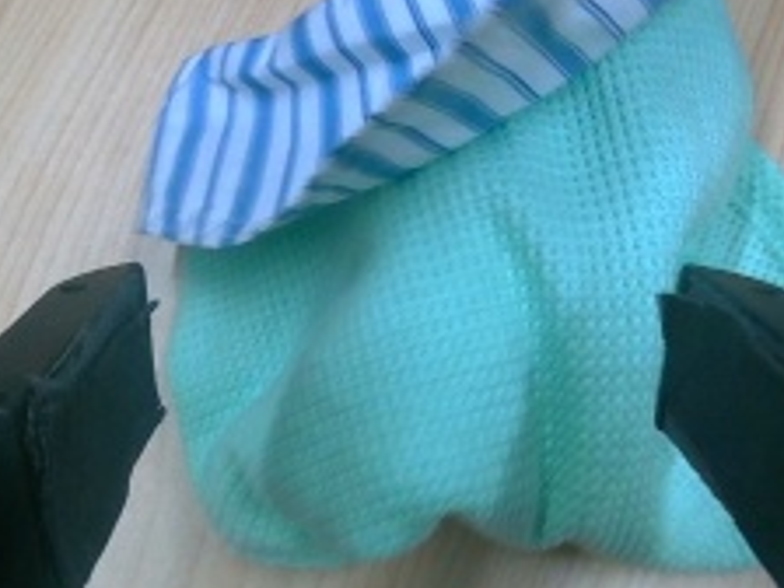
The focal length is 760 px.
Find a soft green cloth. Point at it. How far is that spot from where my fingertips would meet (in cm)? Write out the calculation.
Where the fingertips would meet: pixel (418, 376), depth ≈ 11.4 cm
Soft green cloth: pixel (418, 362), depth ≈ 13.2 cm
Forward = object depth − fingertip depth = 13.2 − 11.4 = 1.8 cm
Right of the fingertips ≈ 0.2 cm
Down from the fingertips ≈ -0.1 cm
Total distance = √(forward² + right² + down²) = √(1.8² + 0.2² + (-0.1)²) = 1.8 cm
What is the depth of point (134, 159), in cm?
18.8
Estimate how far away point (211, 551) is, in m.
0.159
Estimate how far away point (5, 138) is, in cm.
19.1
